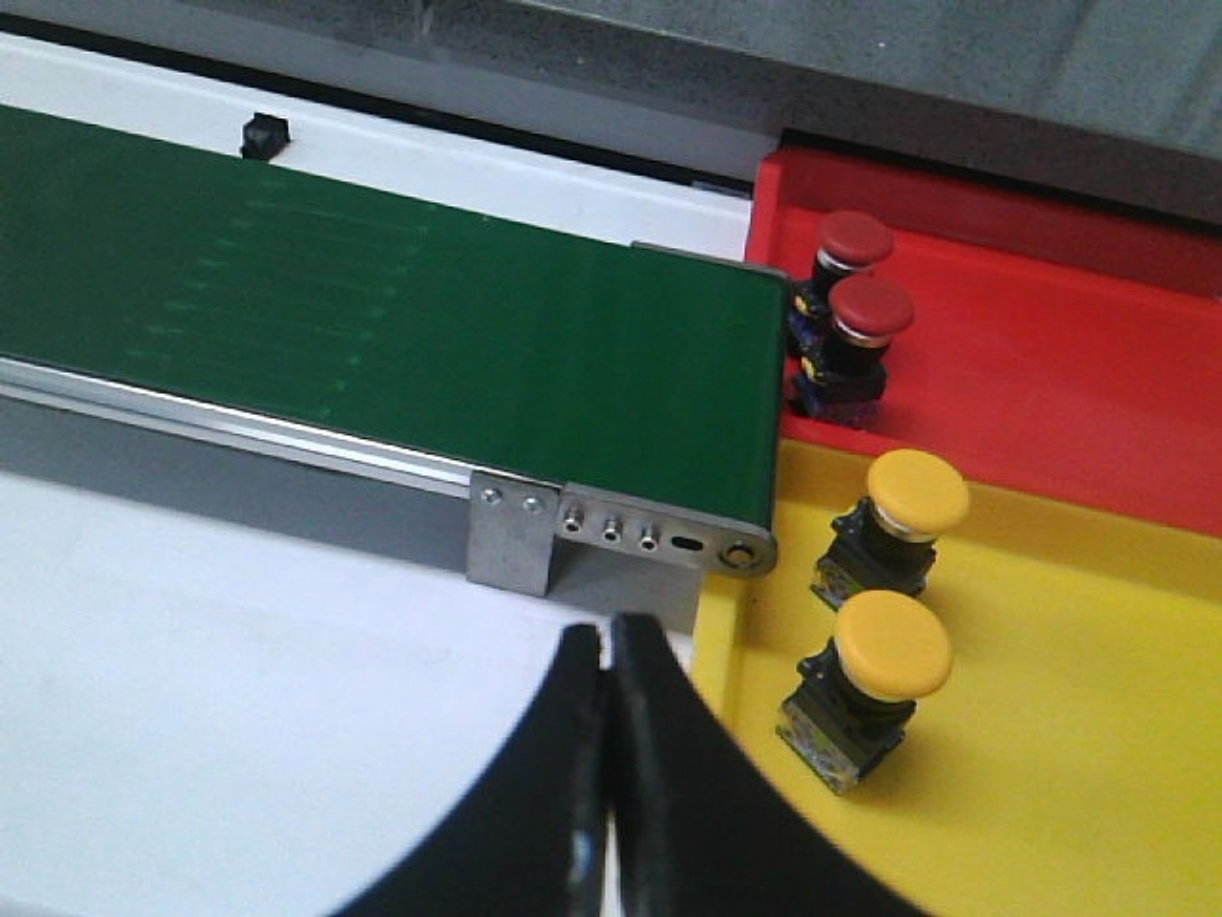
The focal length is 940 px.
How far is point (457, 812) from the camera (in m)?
0.074
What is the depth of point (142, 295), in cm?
37.3
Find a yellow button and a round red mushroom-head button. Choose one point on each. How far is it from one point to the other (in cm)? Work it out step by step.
Yellow button: pixel (892, 648), depth ≈ 29.7 cm
Round red mushroom-head button: pixel (854, 237), depth ≈ 45.1 cm
Gap across the image ≈ 16.4 cm
Depth gap = 45.1 - 29.7 = 15.4 cm
Distance = √(gap across the image² + depth gap²) = √(16.4² + 15.4²) = 22.5 cm
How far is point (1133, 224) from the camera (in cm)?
56.5
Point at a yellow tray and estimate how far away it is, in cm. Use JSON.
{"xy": [1051, 784], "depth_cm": 35.4}
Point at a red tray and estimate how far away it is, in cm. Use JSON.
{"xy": [1054, 367], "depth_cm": 52.3}
